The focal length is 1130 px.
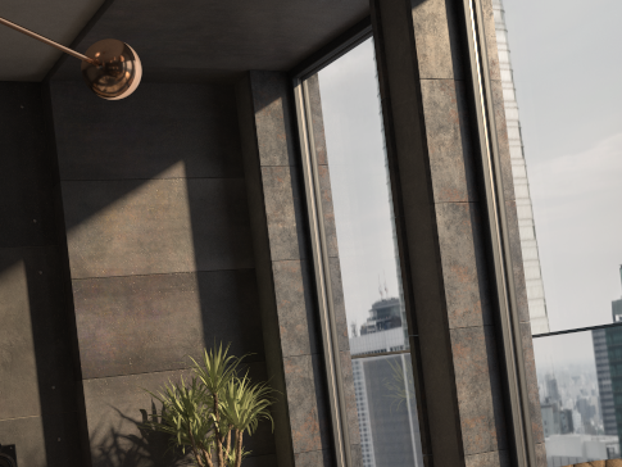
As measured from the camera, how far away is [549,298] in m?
5.10

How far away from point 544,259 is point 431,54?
115 centimetres

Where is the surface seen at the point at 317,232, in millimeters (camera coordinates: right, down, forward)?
(42, -1, 7156)

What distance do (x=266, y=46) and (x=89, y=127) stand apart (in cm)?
121

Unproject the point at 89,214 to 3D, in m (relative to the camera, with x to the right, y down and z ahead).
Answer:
(-1.34, -0.10, 6.97)

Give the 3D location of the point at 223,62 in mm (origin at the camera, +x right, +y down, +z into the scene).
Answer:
(-521, -1022, 7012)

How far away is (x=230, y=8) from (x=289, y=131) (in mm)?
1350

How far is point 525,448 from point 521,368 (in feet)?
1.26

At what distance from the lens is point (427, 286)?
552cm

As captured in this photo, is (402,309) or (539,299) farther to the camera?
(402,309)

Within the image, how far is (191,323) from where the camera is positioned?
7.13 metres

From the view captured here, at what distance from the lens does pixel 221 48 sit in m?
6.73

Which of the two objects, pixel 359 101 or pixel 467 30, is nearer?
pixel 467 30

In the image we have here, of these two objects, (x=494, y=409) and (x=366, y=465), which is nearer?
(x=494, y=409)

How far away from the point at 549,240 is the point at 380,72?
4.30ft

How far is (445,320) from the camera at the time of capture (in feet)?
17.5

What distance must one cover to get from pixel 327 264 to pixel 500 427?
2029mm

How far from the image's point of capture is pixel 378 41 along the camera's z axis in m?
5.79

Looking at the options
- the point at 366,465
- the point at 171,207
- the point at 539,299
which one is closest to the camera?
the point at 539,299

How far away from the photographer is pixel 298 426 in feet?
22.8

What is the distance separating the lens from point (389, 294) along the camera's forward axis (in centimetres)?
639

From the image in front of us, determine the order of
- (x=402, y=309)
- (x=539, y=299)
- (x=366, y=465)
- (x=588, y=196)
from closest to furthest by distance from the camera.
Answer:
1. (x=588, y=196)
2. (x=539, y=299)
3. (x=402, y=309)
4. (x=366, y=465)

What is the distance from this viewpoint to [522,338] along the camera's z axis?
528 cm
